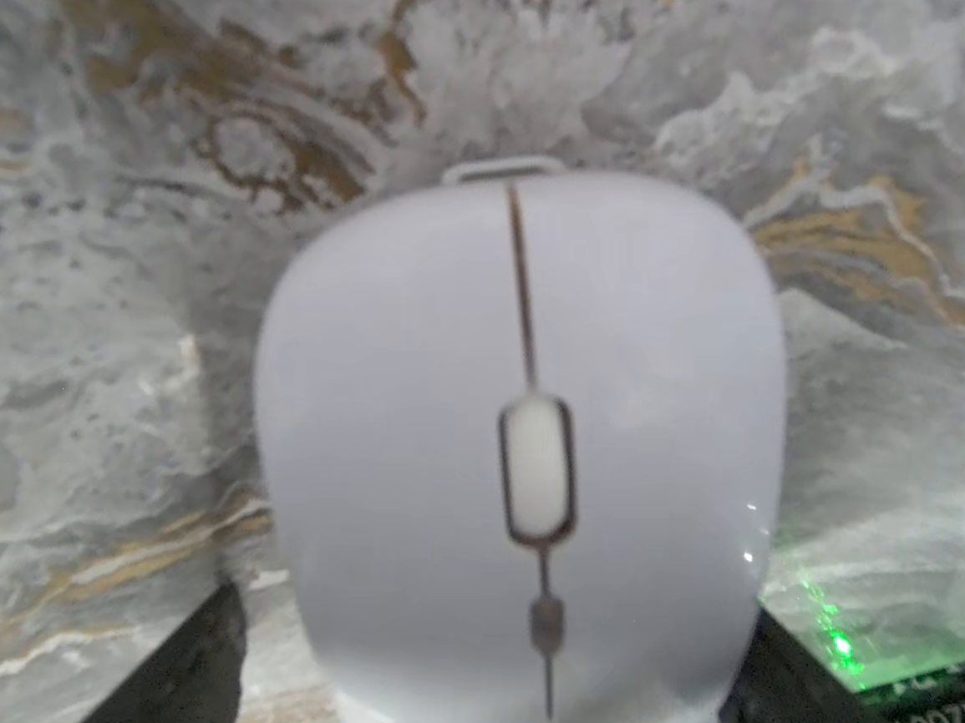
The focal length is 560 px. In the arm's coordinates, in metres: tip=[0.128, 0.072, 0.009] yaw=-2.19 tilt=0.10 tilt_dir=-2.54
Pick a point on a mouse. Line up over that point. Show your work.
Mouse: at (521, 578)
Going straight down, the gripper lands at: (484, 593)
Error right in the image ≈ 0.002 m
Error up in the image ≈ 0.028 m
Image right, in the arm's axes = (cos(yaw), sin(yaw)) = (cos(-2.19), sin(-2.19)) = (-0.580, -0.814)
Image up, in the arm's axes = (-sin(yaw), cos(yaw)) = (0.814, -0.580)
Move = error right * image right + error up * image up = 0.002 * (-0.580, -0.814) + 0.028 * (0.814, -0.580) = (0.022, -0.018) m
New position = tip + move = (0.128, 0.072) + (0.022, -0.018) = (0.150, 0.054) m
Length of the move = sqrt(0.022^2 + (-0.018)^2) = 0.028 m
Lined up before moving (within 0.02 m)? 0.028 >= 0.02, so no
